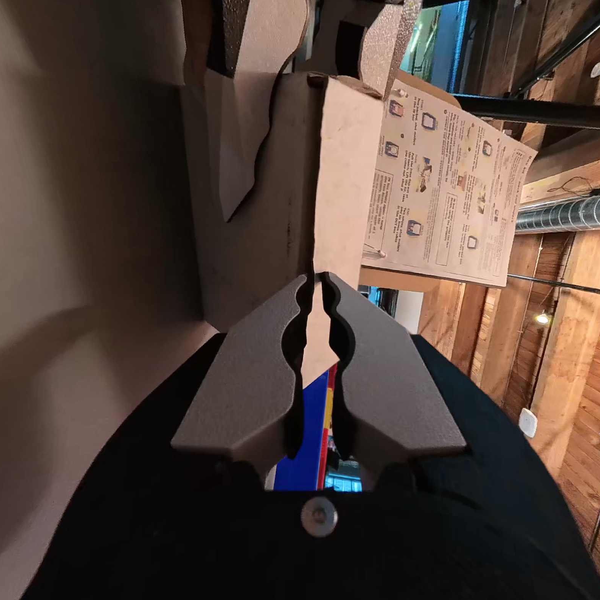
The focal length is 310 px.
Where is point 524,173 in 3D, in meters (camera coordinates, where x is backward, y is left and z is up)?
(-0.630, -0.484, 0.269)

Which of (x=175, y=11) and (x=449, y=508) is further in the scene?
(x=175, y=11)

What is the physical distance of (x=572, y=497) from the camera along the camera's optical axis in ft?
9.571

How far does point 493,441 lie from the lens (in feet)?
0.203

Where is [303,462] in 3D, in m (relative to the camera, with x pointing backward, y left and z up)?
(-0.232, -0.004, -0.125)

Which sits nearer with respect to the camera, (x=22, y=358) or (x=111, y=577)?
(x=111, y=577)

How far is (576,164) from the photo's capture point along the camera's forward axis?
2654 mm

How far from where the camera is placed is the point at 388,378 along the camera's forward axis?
0.078 m

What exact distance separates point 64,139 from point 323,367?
0.150 metres

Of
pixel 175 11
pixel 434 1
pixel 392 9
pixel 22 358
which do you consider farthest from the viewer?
pixel 434 1

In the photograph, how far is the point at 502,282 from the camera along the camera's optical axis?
65.3 centimetres

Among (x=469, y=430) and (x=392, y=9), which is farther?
(x=392, y=9)

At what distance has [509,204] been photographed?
2.037 ft

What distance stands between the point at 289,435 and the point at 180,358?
6.45 inches

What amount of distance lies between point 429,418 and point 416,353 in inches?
0.85

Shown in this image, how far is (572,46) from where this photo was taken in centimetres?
311.2

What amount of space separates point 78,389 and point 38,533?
0.173 ft

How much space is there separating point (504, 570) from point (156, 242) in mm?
184

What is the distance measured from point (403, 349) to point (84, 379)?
13.1 centimetres

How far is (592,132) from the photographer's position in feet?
8.197

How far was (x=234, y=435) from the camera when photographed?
0.066 metres

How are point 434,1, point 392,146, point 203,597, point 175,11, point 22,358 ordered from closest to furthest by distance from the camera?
point 203,597 < point 22,358 < point 175,11 < point 392,146 < point 434,1

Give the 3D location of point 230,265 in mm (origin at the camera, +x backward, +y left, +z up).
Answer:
(-179, 39, 19)
